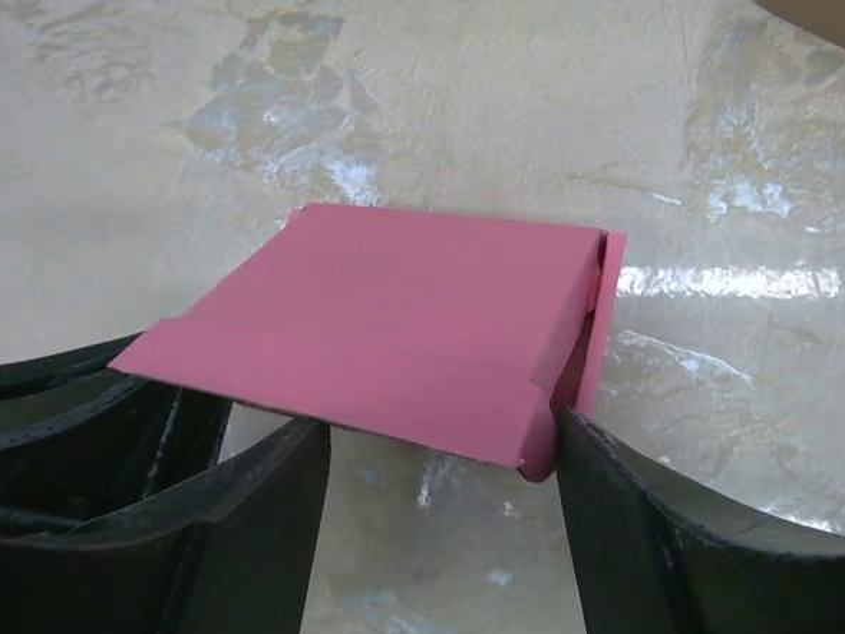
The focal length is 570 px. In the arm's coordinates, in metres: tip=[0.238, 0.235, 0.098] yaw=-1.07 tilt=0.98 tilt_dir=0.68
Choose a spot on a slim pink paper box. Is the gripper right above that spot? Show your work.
Slim pink paper box: at (436, 330)
Going straight down, the gripper lands at: (440, 420)
Error right in the picture: about -0.001 m
Error up in the picture: about 0.025 m
Picture right, in the arm's axes = (cos(yaw), sin(yaw)) = (cos(-1.07), sin(-1.07)) = (0.480, -0.877)
Picture up, in the arm's axes = (-sin(yaw), cos(yaw)) = (0.877, 0.480)
Move = error right * picture right + error up * picture up = -0.001 * (0.480, -0.877) + 0.025 * (0.877, 0.480) = (0.021, 0.013) m
New position = tip + move = (0.238, 0.235) + (0.021, 0.013) = (0.259, 0.248) m
Length of the move = sqrt(0.021^2 + 0.013^2) = 0.025 m
Lined up (within 0.02 m)? 0.025 >= 0.02, so no
